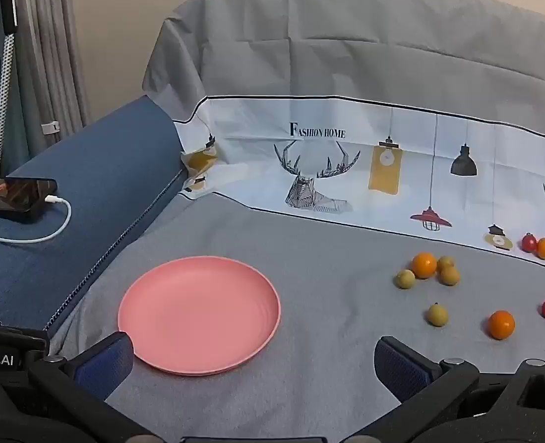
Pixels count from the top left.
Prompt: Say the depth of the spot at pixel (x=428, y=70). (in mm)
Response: 673 mm.

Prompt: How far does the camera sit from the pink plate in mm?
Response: 452 mm.

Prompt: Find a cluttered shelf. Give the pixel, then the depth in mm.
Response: Not in view.

